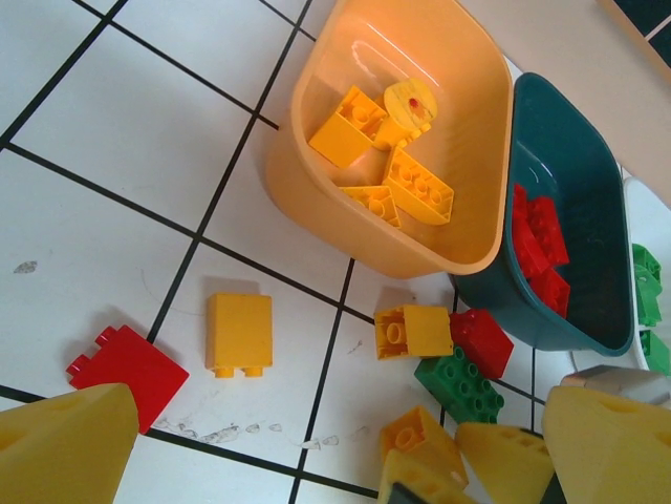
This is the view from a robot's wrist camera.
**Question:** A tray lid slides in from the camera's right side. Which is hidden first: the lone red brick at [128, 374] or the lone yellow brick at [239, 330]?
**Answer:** The lone yellow brick.

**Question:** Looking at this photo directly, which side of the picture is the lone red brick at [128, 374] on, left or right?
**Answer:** Left.

